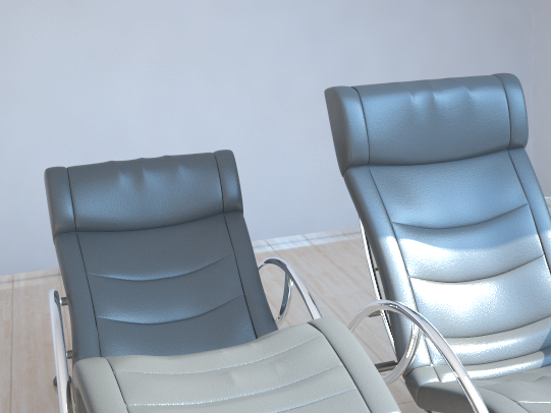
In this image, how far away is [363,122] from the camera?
3.11 meters

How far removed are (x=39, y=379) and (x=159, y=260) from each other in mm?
960

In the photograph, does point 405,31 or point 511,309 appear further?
point 405,31

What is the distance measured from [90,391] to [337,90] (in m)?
1.43

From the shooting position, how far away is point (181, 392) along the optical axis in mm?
2181

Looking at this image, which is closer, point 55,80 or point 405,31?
point 55,80

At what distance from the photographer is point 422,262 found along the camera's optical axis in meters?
3.01

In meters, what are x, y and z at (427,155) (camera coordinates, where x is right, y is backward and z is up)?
(0.54, -3.21, 0.18)

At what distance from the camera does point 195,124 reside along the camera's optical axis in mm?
5411

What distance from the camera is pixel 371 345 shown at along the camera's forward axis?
409 centimetres

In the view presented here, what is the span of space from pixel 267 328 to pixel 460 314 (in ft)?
2.24

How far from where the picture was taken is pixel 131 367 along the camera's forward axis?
2.30 metres

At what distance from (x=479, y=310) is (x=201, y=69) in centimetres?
285

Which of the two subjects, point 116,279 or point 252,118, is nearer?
point 116,279

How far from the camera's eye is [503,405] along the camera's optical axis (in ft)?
7.48

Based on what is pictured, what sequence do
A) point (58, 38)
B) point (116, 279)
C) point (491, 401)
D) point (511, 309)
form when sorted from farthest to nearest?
point (58, 38), point (116, 279), point (511, 309), point (491, 401)

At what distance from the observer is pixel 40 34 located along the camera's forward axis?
5078mm

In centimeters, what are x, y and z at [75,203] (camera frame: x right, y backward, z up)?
(-74, -349, 1)

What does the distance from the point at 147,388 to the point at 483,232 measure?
4.69 feet

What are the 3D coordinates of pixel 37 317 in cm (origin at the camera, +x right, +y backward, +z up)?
(-119, -474, -56)

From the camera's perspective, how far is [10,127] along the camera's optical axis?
5.15m

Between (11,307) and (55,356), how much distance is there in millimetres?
2367

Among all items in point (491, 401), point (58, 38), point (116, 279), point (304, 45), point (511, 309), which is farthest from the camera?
point (304, 45)
